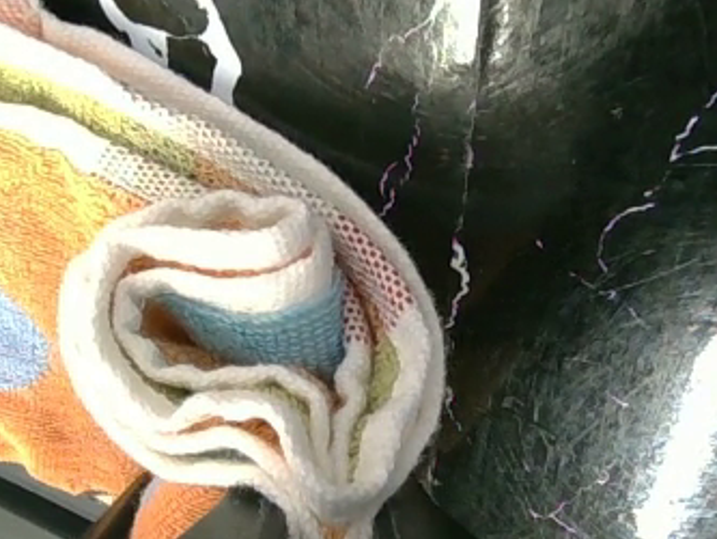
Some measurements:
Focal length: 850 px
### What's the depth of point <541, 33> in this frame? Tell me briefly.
It's 10.7 centimeters away.

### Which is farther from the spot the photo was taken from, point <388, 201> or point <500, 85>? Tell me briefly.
Point <388, 201> is further away.

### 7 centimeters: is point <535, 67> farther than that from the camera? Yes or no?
Yes

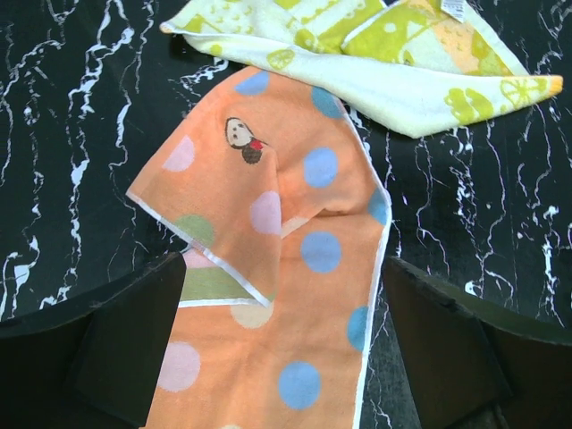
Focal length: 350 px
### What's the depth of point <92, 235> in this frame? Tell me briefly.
It's 34.0 centimeters away.

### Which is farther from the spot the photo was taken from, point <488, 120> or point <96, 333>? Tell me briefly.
Point <488, 120> is further away.

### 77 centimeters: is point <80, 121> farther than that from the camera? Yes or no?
No

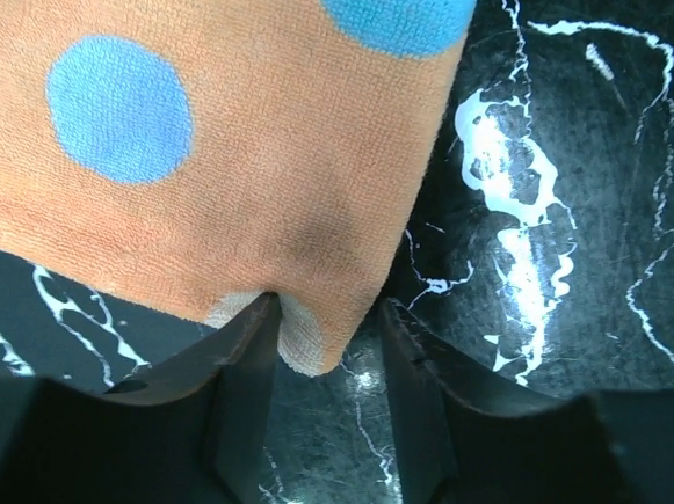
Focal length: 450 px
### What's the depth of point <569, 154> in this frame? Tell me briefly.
It's 13.0 centimeters away.

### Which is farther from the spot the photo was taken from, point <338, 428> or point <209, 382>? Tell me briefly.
Point <338, 428> is further away.

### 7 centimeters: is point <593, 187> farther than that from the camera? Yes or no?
Yes

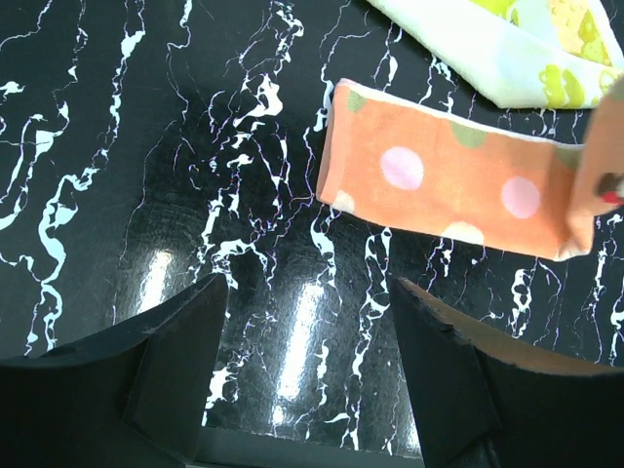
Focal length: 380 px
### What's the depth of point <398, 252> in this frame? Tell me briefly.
It's 36.4 centimeters away.

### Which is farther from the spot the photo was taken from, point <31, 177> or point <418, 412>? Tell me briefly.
Point <31, 177> is further away.

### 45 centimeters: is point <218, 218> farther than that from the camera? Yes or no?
No

